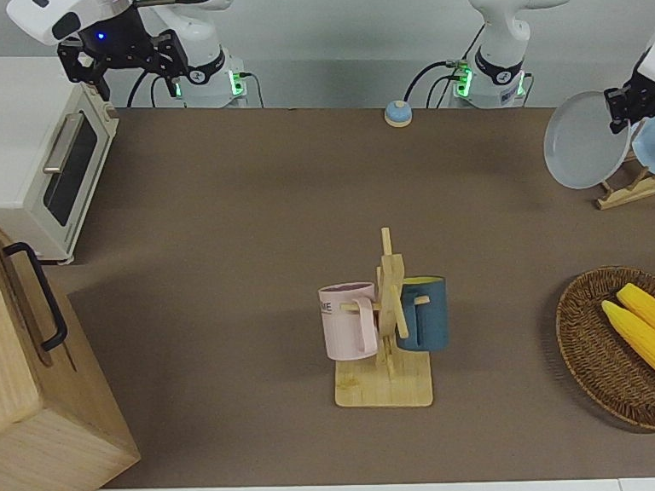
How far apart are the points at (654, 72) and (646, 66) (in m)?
0.01
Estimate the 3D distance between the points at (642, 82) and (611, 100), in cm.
5.2
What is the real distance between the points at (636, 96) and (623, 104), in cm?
4.1
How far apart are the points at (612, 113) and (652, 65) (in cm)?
14.7
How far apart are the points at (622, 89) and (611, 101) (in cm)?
2.4
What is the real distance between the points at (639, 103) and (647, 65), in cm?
12.6
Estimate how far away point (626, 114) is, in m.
0.89
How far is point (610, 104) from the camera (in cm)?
85.5
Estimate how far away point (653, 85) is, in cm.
80.4
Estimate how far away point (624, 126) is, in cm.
92.9
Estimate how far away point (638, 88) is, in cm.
83.4
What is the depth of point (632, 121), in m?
0.91
